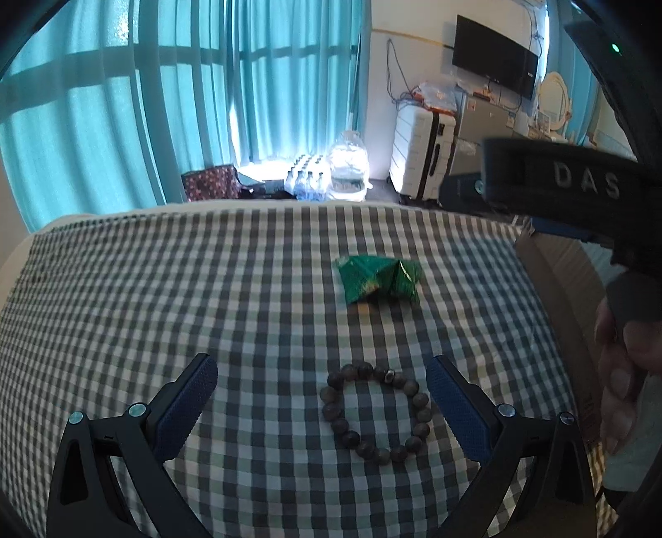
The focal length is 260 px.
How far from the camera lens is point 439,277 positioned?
233mm

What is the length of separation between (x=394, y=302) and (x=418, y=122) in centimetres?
133.3

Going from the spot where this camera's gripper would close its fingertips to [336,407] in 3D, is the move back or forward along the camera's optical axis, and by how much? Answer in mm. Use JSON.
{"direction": "forward", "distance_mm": 24}

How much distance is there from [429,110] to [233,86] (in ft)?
4.189

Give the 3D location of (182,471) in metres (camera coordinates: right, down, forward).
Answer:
(-0.092, 0.125, 0.117)

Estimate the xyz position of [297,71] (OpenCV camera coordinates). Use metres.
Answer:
(-0.155, -1.418, 1.266)

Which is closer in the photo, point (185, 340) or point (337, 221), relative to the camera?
point (185, 340)

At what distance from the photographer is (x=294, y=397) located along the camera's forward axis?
16.2 cm

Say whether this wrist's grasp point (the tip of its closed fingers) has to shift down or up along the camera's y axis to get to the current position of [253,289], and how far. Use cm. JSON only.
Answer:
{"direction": "up", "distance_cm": 3.0}

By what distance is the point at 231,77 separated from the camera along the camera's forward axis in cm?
122.3

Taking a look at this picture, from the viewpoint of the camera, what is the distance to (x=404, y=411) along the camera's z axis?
0.503 feet

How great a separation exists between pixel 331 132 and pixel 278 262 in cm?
172.1

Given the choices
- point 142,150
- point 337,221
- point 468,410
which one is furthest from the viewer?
point 142,150

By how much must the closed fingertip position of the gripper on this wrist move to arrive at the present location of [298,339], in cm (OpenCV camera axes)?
(-1.6, 0.8, 6.0)

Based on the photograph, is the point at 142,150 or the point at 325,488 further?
the point at 142,150

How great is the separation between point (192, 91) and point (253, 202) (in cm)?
129.6

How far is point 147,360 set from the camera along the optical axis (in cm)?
16.9

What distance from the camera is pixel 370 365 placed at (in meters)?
0.172

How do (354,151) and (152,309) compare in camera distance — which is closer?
(152,309)

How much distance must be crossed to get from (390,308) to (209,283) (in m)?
0.165

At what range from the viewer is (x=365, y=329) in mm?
197

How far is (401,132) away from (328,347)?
1.583 m

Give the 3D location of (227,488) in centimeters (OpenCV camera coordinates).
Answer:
(-5.9, 12.9, 11.5)

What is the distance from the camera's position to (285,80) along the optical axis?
131.2 cm

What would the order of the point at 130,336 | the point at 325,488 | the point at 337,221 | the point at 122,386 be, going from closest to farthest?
the point at 325,488
the point at 122,386
the point at 130,336
the point at 337,221

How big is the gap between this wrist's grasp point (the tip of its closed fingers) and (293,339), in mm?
65

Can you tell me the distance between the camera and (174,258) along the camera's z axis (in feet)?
0.794
